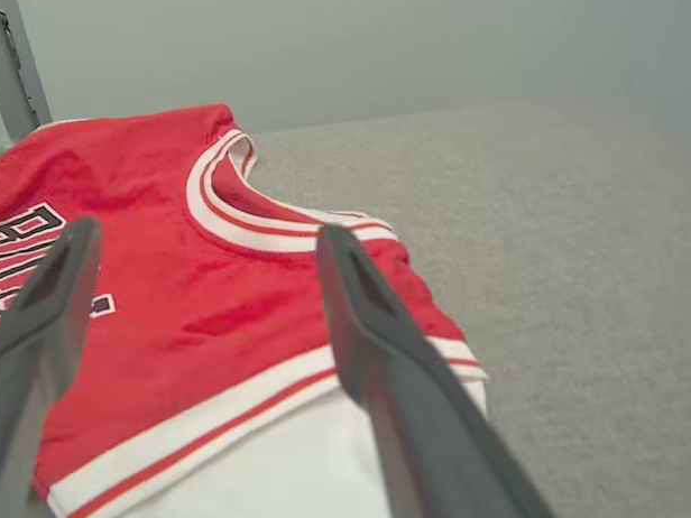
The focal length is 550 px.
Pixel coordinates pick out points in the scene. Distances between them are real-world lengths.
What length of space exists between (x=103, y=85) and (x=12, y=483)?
67.7 centimetres

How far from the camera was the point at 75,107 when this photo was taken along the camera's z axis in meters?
0.64

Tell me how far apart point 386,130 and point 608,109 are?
168 mm

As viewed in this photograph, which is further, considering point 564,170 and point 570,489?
point 564,170

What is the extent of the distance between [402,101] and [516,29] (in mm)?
155

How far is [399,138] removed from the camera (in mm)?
405

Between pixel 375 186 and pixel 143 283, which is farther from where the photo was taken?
pixel 375 186

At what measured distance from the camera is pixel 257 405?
19.1 cm

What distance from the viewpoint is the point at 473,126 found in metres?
0.42

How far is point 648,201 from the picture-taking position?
0.34 meters

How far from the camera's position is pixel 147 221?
0.29 meters

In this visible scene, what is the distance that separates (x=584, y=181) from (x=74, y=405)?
30.6 cm

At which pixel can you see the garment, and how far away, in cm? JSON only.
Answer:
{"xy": [172, 304], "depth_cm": 24.4}

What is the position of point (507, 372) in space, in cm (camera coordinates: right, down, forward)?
(6.1, 4.3, 23.7)

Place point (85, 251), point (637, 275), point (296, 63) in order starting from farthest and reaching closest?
point (296, 63)
point (637, 275)
point (85, 251)

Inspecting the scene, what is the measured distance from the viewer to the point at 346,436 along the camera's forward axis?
0.20m

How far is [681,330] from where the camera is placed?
263 millimetres

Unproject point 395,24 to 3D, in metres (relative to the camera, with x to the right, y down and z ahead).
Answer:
(0.061, -0.283, 0.669)
